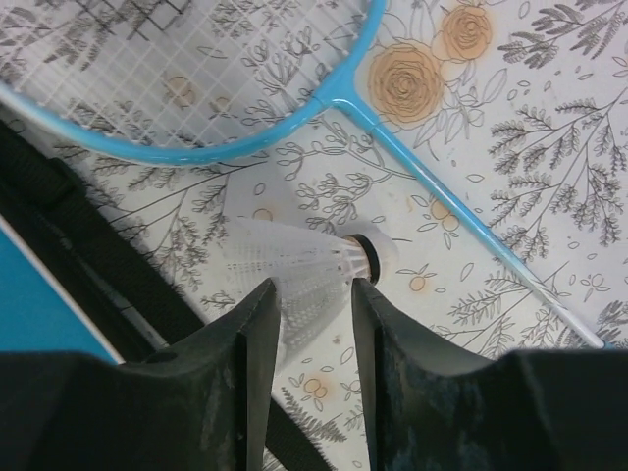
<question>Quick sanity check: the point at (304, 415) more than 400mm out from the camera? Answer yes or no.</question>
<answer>No</answer>
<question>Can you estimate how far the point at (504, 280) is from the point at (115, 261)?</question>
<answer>~201mm</answer>
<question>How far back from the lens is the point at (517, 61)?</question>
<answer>~198mm</answer>
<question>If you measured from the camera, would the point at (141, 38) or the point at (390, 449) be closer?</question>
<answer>The point at (390, 449)</answer>
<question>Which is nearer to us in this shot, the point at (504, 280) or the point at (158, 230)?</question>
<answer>The point at (158, 230)</answer>
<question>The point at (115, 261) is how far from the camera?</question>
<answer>~166mm</answer>
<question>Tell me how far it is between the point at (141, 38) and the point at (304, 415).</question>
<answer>~198mm</answer>
